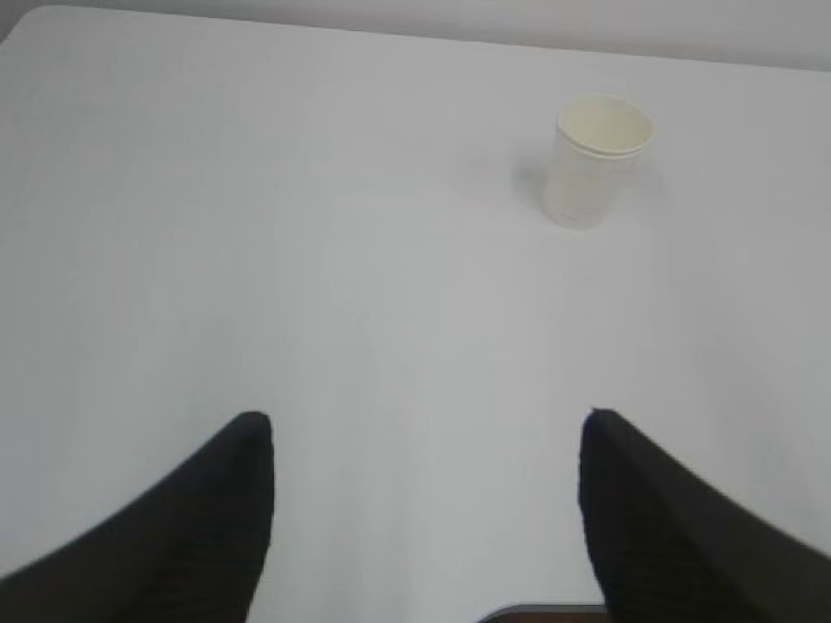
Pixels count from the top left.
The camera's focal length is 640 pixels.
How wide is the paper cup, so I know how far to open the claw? around 59 millimeters
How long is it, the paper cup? around 104 millimeters
